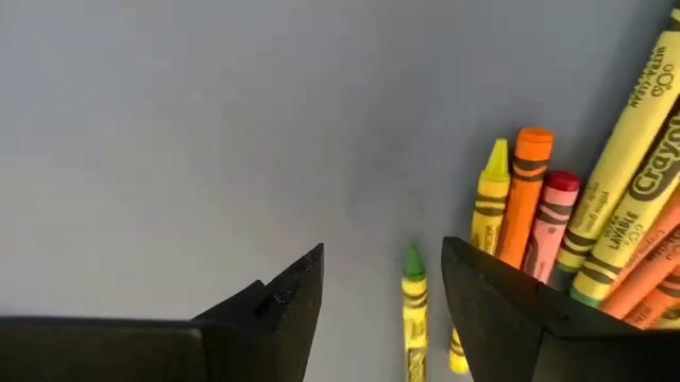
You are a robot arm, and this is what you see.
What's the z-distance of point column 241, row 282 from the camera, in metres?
Close to 0.141 m.
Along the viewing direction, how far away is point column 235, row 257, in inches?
5.4 in or so.
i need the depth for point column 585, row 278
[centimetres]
About 10.4 cm.
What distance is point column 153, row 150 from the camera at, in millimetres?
Estimated at 121 mm.
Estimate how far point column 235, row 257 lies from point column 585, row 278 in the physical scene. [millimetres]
Around 121 mm.
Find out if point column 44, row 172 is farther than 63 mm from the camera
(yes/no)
Yes
